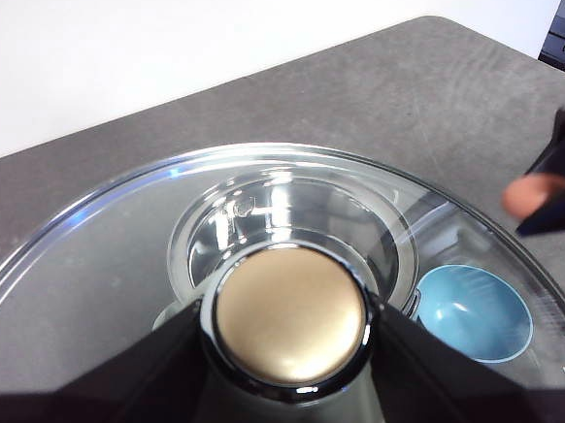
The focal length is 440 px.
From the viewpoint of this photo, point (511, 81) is 864 mm away.
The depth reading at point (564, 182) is 245 mm.
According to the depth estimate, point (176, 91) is 847 mm from the camera.
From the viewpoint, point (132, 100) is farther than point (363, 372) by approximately 696 mm.
